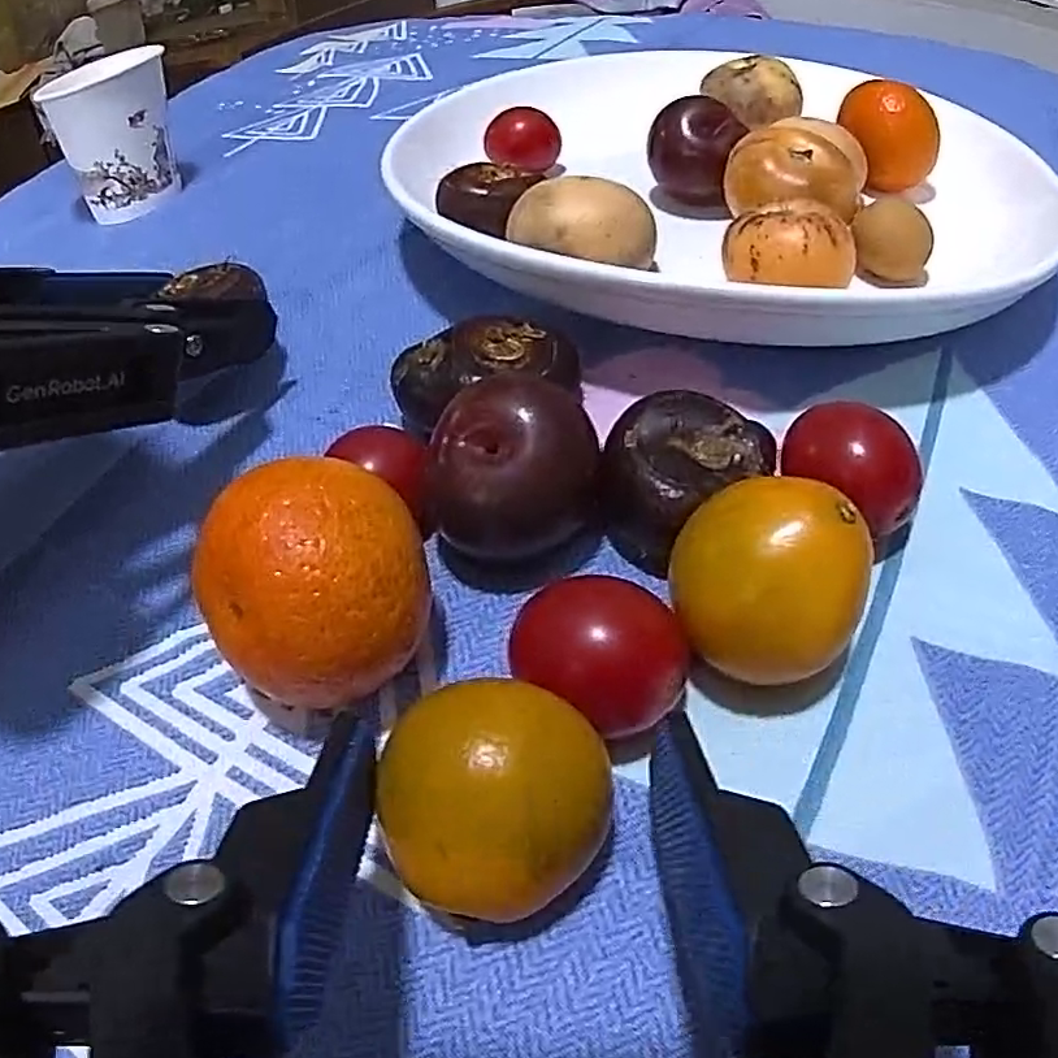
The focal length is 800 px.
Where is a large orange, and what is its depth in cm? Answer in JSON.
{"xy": [311, 579], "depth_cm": 12.9}
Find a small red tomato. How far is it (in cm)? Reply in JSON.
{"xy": [599, 657], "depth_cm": 13.0}
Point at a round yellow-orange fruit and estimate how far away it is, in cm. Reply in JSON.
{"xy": [495, 797], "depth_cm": 10.8}
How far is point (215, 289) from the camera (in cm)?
21.0
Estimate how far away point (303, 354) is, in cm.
24.5
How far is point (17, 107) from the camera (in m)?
1.154
